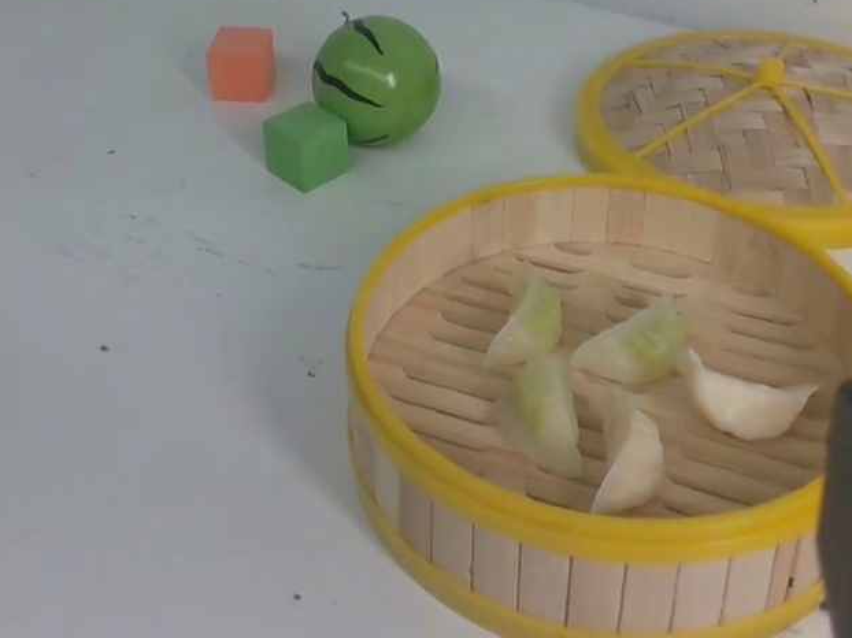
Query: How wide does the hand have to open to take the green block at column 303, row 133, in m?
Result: 0.053
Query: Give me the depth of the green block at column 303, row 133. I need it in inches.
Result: 27.7
